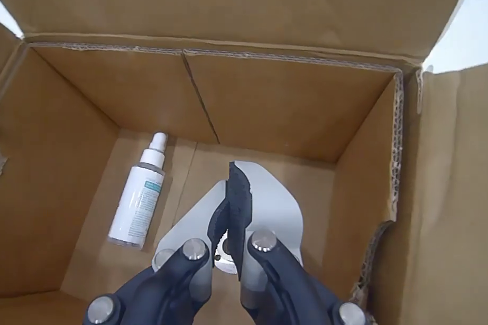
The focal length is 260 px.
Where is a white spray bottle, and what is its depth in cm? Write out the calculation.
Location: (134, 212)
Opposite edges: (124, 245), (158, 132)
Span in the image = √((158 − 124)² + (245 − 132)²) = 118 px
Physical span ≈ 13.7 cm
Depth = focal length × physical span ÷ span in the image = 260 × 13.7 ÷ 118 = 30.2 cm
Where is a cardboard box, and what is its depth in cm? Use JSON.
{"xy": [245, 37], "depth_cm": 16.4}
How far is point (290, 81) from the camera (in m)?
0.181
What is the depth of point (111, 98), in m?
0.270
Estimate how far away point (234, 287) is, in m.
0.271
